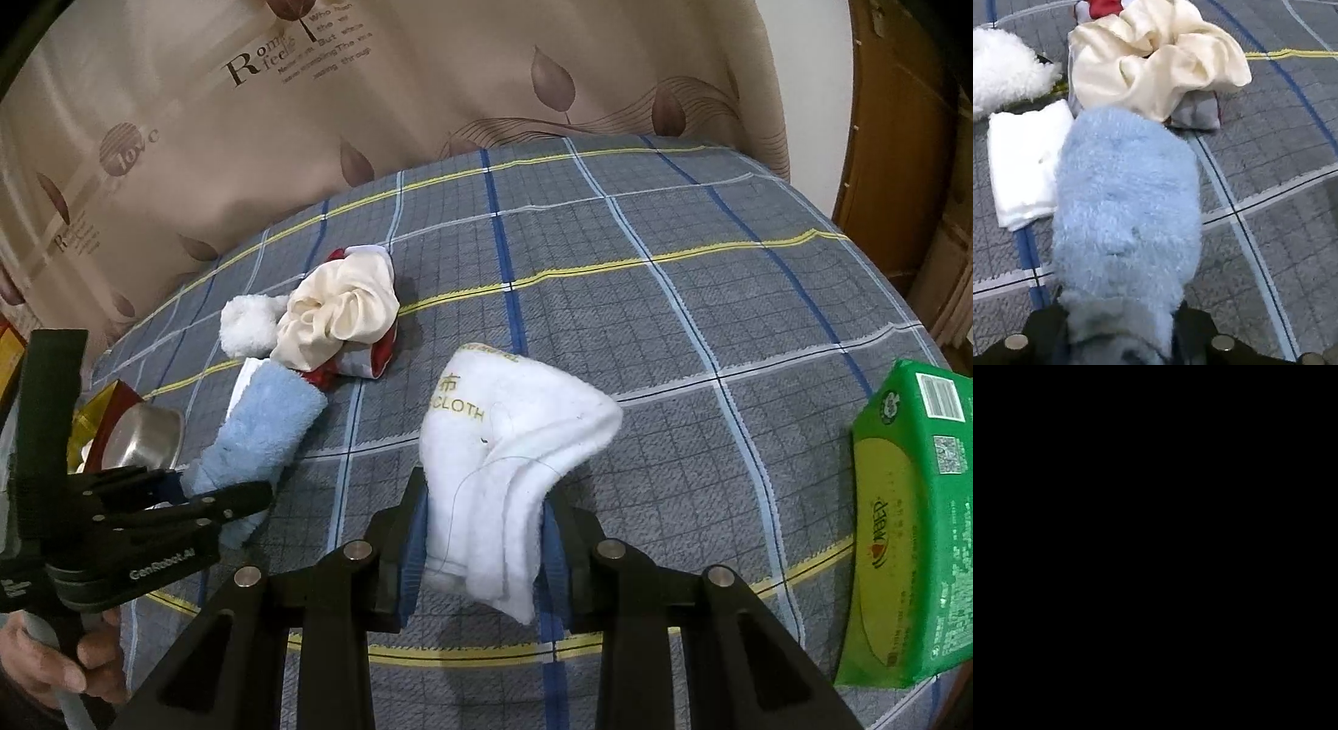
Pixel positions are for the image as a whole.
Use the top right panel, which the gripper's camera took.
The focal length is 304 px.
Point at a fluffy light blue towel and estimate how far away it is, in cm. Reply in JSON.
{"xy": [1124, 218], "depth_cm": 10.6}
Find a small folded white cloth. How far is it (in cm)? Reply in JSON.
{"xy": [1025, 163], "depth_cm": 14.0}
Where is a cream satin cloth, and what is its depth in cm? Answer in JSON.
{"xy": [1159, 64], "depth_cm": 12.6}
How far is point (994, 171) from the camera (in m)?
0.14
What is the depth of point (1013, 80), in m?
0.14
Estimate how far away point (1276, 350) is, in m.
0.12
